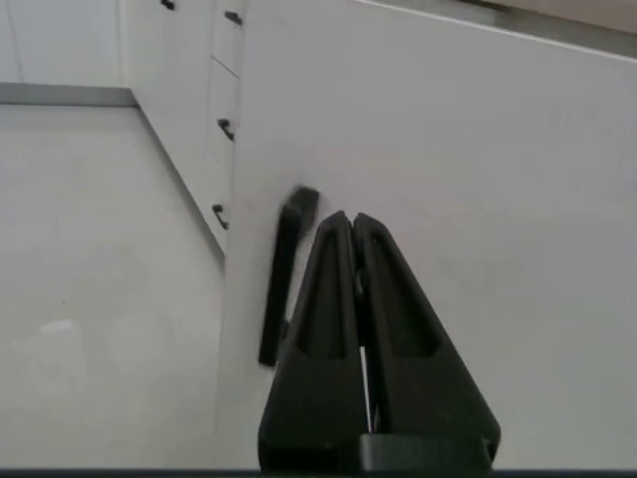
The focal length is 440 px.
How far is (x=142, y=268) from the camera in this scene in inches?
43.48

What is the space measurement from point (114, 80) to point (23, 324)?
1140 millimetres

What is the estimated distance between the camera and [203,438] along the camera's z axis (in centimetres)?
77.4

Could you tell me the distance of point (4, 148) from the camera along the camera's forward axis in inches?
57.83

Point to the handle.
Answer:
(283,278)

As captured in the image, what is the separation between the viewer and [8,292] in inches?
37.76

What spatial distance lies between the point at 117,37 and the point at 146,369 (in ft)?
4.295

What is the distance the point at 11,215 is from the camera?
1.182 meters

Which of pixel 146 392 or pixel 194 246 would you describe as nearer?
pixel 146 392

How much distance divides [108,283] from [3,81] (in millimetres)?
1065

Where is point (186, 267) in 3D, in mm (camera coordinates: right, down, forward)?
(-346, 75, 1139)

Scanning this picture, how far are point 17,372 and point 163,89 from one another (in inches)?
33.70

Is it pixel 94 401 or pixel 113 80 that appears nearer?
pixel 94 401

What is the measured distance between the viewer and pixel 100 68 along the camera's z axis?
1.645 metres

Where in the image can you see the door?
[538,199]

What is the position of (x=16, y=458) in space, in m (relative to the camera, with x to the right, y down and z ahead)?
(-0.483, 0.352, 0.692)

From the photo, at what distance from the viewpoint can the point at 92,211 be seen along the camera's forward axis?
4.126ft

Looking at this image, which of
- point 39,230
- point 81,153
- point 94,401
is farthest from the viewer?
point 81,153

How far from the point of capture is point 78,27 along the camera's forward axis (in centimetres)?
153.8
